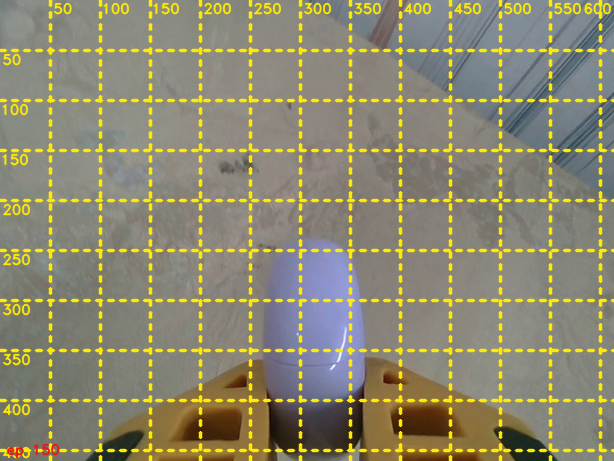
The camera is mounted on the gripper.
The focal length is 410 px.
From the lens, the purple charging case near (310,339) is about 7.2 cm away.
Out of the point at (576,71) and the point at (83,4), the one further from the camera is the point at (576,71).
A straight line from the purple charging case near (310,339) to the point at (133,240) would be 19.2 cm long.
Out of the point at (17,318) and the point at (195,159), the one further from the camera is the point at (195,159).
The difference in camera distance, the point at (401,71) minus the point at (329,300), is 42.2 cm.
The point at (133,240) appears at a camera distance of 23.5 cm.
